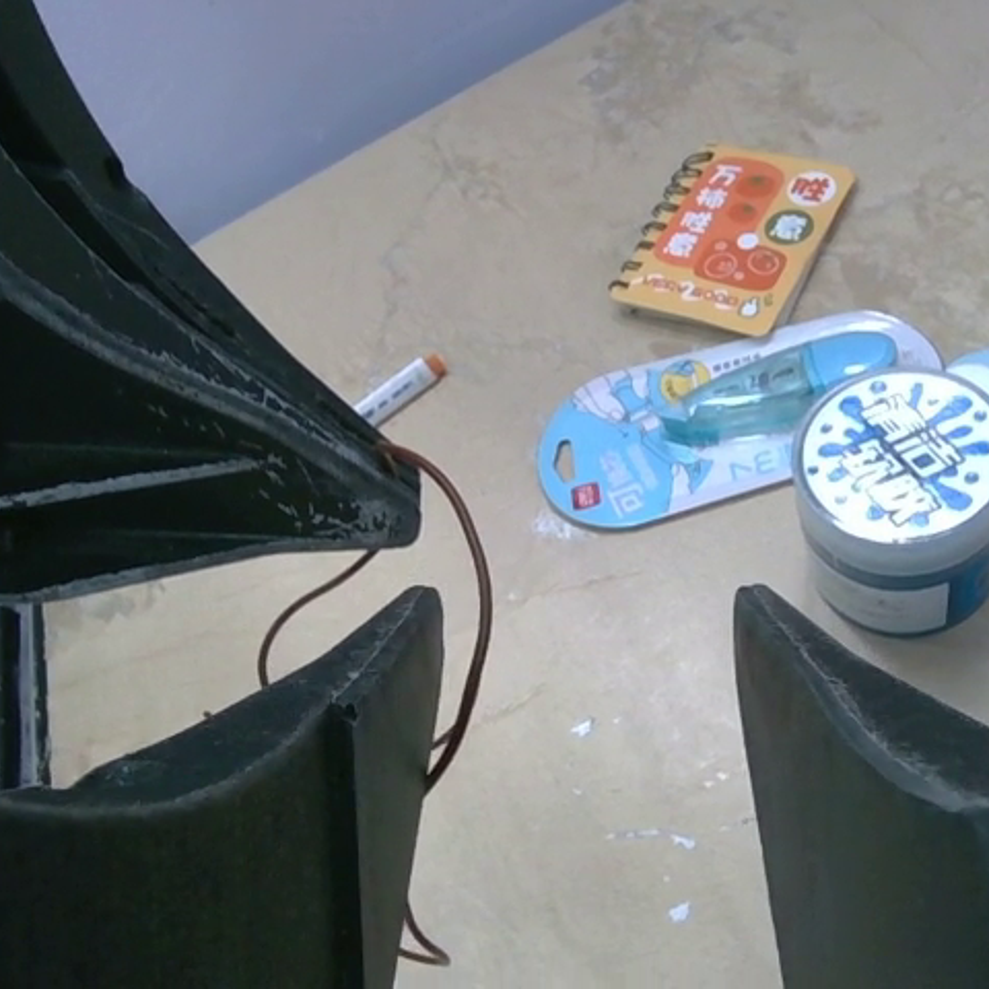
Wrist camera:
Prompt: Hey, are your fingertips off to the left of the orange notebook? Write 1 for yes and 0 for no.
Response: 1

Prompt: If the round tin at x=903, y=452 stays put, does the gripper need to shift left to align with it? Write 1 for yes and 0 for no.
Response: 0

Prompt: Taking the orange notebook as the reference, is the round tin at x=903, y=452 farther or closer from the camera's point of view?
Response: Closer

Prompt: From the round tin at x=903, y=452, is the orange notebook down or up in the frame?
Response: Up

